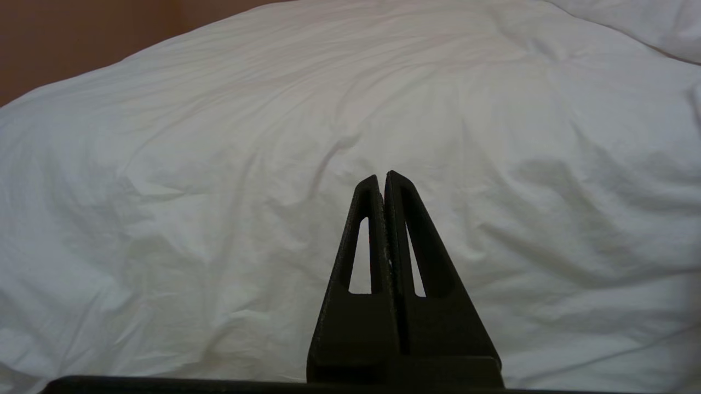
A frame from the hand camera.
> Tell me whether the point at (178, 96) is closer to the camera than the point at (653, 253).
No.
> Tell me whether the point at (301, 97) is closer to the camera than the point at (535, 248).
No.
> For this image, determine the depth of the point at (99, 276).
The z-distance from the camera to the point at (99, 276) is 49.3 cm.
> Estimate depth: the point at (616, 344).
The estimated depth of the point at (616, 344) from the camera is 46.6 cm.
